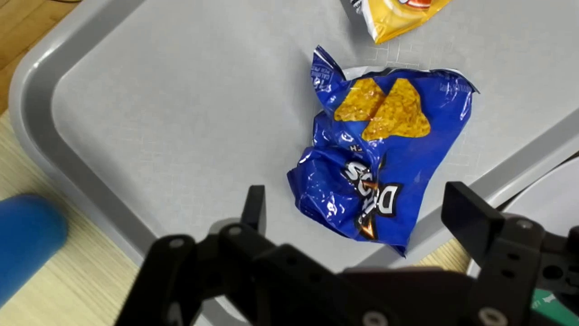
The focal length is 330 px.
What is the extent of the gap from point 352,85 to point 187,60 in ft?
0.418

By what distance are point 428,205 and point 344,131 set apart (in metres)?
0.120

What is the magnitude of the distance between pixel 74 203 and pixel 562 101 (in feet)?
1.270

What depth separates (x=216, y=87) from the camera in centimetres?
25.2

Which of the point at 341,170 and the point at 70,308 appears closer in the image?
the point at 341,170

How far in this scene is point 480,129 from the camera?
0.262 metres

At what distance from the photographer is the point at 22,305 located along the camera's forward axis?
0.293m

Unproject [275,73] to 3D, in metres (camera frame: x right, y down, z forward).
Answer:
(-0.013, -0.065, 0.251)

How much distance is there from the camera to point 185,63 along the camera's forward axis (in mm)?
248

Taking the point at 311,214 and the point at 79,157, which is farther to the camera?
the point at 79,157

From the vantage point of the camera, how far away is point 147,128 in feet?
0.847

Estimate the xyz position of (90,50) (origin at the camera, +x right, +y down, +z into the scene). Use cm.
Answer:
(-15.0, -8.0, 24.5)

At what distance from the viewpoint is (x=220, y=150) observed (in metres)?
0.263

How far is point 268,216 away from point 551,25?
0.852 ft

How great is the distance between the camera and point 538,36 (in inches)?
9.70

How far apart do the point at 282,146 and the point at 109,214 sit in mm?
146

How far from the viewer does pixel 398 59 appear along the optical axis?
0.249 metres

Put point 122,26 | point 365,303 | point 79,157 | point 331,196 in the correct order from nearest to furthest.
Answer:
1. point 365,303
2. point 331,196
3. point 122,26
4. point 79,157

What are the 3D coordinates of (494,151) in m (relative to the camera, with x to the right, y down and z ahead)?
(0.162, -0.007, 0.266)

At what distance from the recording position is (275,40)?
0.805 feet

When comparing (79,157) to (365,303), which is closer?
(365,303)

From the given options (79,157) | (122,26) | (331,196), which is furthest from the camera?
(79,157)

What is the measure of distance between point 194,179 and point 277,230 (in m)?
0.080
